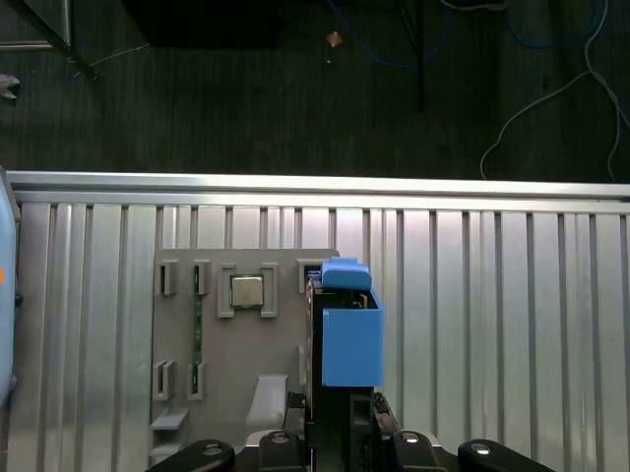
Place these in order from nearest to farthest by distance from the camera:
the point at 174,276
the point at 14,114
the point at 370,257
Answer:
the point at 174,276 → the point at 370,257 → the point at 14,114

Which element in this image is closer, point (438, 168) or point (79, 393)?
point (79, 393)

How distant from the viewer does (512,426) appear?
1.472 feet

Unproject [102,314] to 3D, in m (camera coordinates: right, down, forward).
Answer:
(-0.237, 0.082, 0.431)

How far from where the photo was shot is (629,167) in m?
1.337

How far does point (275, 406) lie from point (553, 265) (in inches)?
14.29

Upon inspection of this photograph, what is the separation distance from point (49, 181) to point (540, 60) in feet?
5.010

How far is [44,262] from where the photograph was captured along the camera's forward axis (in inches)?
16.96

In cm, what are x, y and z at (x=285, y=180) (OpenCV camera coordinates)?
(-3.4, -6.9, 45.0)

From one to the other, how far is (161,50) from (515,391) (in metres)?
1.355

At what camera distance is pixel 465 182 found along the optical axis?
18.14 inches

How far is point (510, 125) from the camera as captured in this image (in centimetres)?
132.3

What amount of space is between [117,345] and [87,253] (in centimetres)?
10.9

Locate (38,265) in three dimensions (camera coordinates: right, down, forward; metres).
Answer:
(-0.309, 0.028, 0.430)

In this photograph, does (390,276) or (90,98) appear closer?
(390,276)

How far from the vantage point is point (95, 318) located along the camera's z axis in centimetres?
43.1

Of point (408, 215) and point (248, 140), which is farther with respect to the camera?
point (248, 140)

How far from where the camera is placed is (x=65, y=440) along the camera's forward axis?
0.422m

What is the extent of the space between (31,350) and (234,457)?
43.7 cm

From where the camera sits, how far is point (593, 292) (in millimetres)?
462

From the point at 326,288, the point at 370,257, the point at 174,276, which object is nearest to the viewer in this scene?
the point at 326,288

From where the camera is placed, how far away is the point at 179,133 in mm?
1250

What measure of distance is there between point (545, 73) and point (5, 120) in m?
1.808
